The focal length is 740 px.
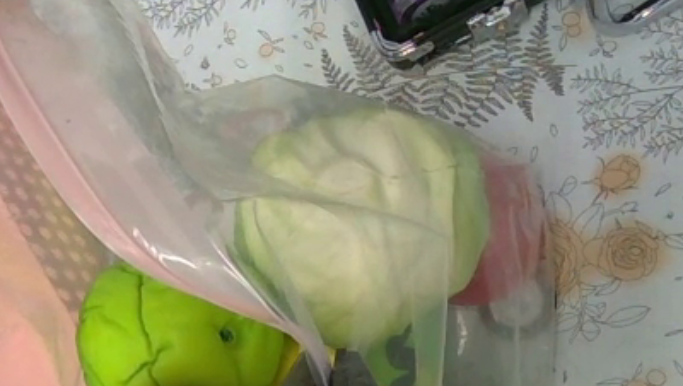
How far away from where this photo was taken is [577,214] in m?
0.374

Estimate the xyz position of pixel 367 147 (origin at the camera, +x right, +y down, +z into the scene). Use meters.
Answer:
(0.009, -0.015, 0.253)

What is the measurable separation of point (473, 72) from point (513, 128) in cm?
3.8

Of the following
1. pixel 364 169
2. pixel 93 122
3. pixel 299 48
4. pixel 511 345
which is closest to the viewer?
pixel 93 122

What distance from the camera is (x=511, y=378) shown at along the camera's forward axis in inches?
13.54

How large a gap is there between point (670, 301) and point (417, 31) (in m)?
0.180

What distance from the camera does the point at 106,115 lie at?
5.49 inches

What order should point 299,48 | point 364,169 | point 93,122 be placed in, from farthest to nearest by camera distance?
point 299,48
point 364,169
point 93,122

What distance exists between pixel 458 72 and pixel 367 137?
6.56 inches

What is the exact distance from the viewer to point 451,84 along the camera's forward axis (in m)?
0.407

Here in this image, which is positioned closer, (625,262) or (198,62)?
(625,262)

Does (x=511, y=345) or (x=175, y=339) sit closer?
(x=175, y=339)

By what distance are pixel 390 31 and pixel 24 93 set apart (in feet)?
0.905

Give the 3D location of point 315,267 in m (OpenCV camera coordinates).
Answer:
(-0.008, 0.023, 0.223)

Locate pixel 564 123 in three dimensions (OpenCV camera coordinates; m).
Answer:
(0.113, -0.034, 0.383)

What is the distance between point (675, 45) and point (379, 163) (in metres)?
0.203

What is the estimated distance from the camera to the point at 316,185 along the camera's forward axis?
9.49 inches

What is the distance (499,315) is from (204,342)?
164 mm

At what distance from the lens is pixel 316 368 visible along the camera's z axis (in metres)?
0.130

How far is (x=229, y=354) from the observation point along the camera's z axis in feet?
0.735

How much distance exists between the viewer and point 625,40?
380 millimetres

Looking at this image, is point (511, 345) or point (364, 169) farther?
point (511, 345)

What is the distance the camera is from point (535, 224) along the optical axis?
368 millimetres
